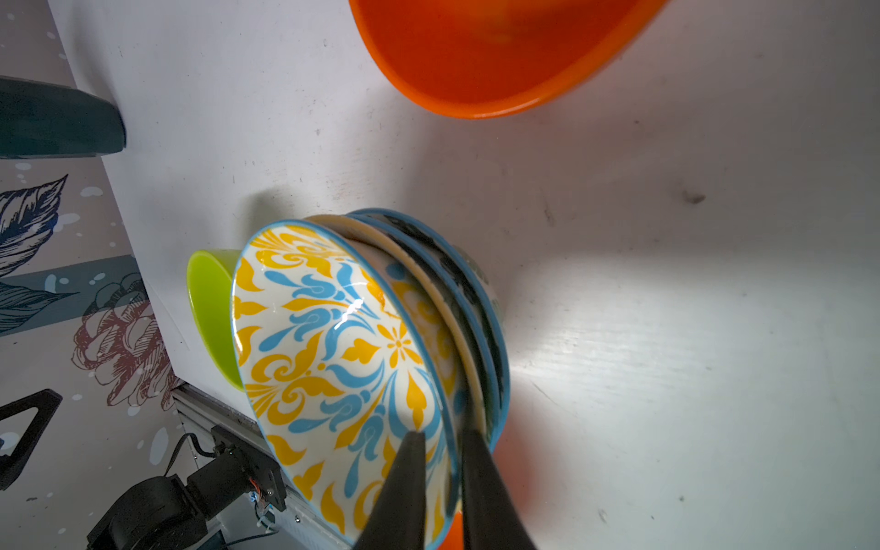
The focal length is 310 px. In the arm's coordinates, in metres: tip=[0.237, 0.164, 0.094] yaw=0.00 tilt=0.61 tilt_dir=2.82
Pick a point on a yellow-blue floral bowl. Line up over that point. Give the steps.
Yellow-blue floral bowl: pixel (333, 351)
Going straight down, the gripper lands at: (531, 334)
Offset right in the picture: about -0.087 m
Offset up in the picture: about -0.009 m
Picture right, in the arm's axes = (cos(yaw), sin(yaw)) = (cos(0.00), sin(0.00)) = (1.000, 0.000)
Picture up, in the arm's axes = (-sin(yaw), cos(yaw)) = (0.000, 1.000)
Move = offset right * picture right + offset up * picture up = -0.087 * (1.000, 0.000) + (-0.009) * (0.000, 1.000) = (-0.087, -0.009) m
New position = tip + move = (0.237, 0.164) + (-0.087, -0.009) = (0.150, 0.155) m
Distance to move = sqrt((-0.087)^2 + (-0.009)^2) = 0.087 m
Lined up already (within 0.02 m)? 0.087 >= 0.02, so no
